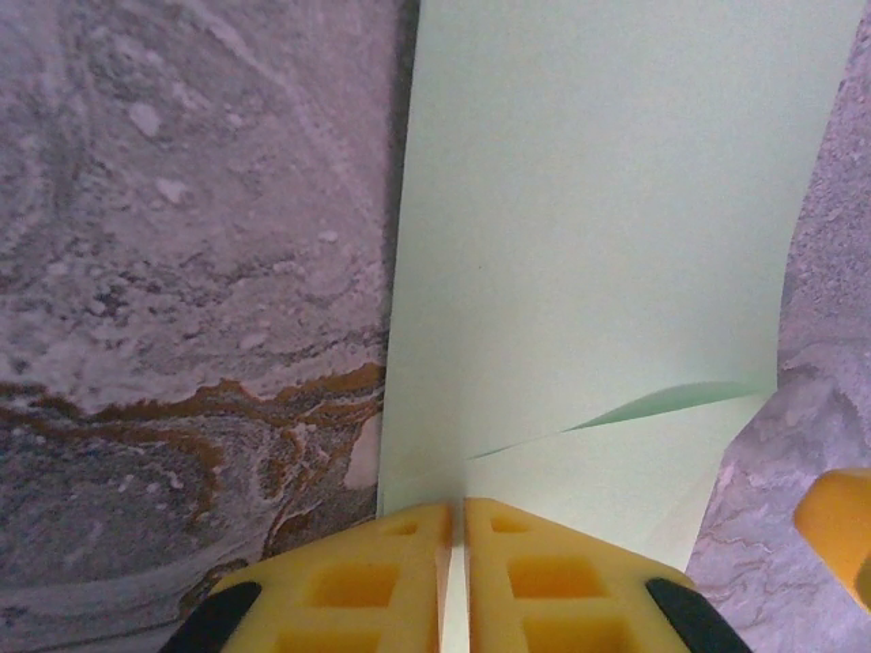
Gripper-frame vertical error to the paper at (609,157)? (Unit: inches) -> Up: 2.4 in
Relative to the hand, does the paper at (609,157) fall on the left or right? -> Right
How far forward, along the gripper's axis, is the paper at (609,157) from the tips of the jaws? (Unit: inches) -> 0.7 in
